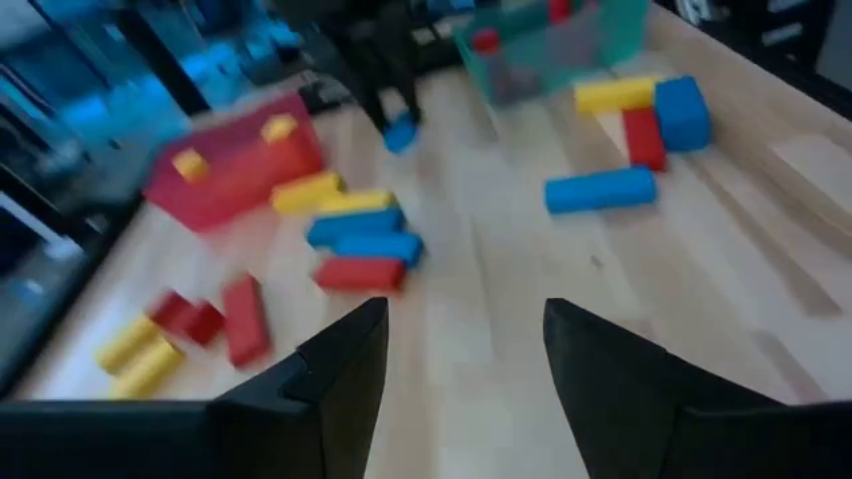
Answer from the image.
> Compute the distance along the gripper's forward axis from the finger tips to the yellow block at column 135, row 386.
The approach depth from the fingertips to the yellow block at column 135, row 386 is about 6.9 inches.
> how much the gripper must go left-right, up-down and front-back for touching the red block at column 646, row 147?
To land the fingertips on the red block at column 646, row 147, translate the gripper 6.0 inches right, 0.5 inches up and 9.2 inches forward.
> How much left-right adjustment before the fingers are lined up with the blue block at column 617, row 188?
Relative to the jaws, the side-to-side position of the blue block at column 617, row 188 is 4.8 inches right.
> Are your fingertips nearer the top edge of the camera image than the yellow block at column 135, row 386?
Yes.
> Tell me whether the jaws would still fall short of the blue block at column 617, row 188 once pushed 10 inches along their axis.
no
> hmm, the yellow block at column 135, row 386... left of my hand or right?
The side of the gripper that the yellow block at column 135, row 386 is on is the left.
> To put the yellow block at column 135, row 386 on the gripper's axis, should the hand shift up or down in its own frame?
In the gripper frame, pointing straight at the yellow block at column 135, row 386 requires the gripper to move down.
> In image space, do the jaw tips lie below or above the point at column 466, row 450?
The jaw tips appear above the point at column 466, row 450 in the image.
